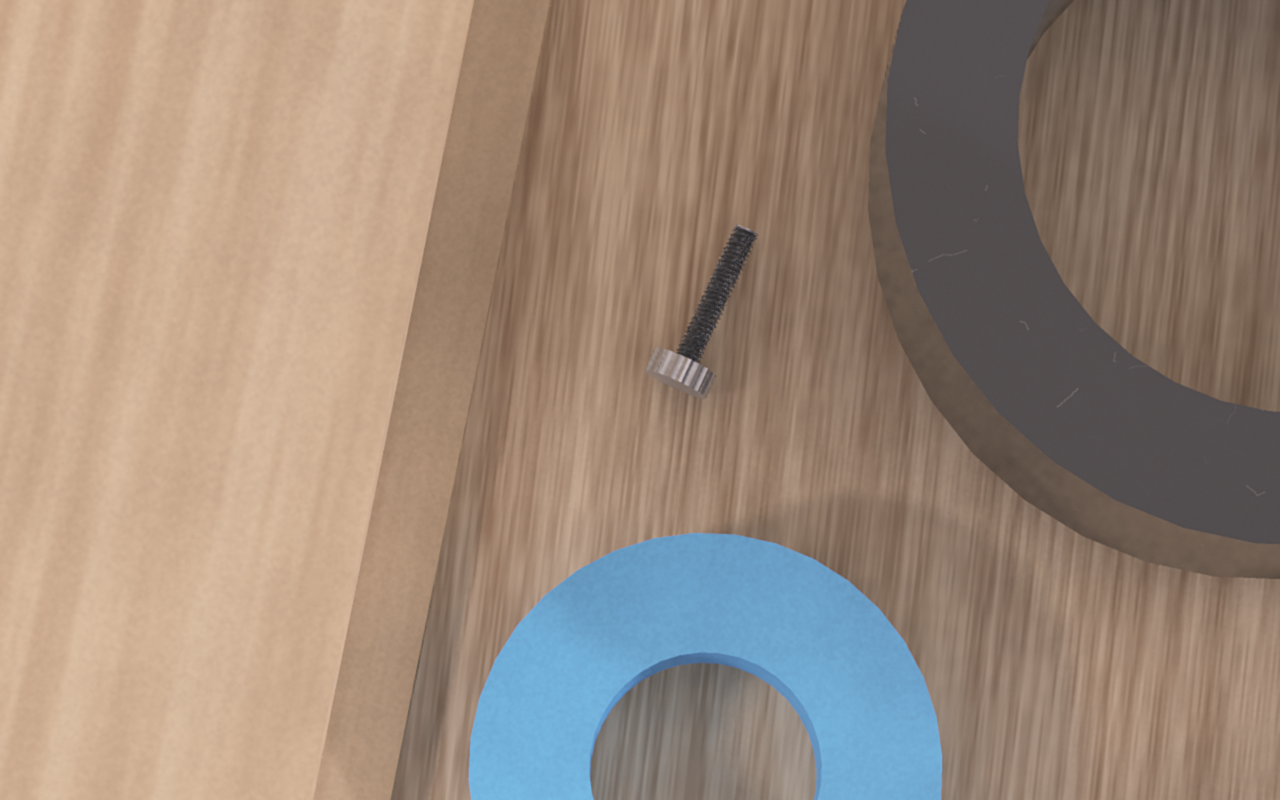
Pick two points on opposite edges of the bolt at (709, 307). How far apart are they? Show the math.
True span ≈ 2.6 cm
Edges: (673, 387), (747, 228)
Apparent span = sqrt((747 - 673)^2 + (387 - 228)^2) = 175 px
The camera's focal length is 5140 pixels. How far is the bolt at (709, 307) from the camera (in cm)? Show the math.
Distance = focal length * true span / apparent span = 5140 * 2.6 / 175 = 76.4 cm
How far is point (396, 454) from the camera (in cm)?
72.6
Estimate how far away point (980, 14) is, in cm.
69.0
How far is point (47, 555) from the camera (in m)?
0.560
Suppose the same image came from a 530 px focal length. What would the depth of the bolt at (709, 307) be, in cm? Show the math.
Distance = focal length * true span / apparent span = 530 * 2.6 / 175 = 7.9 cm
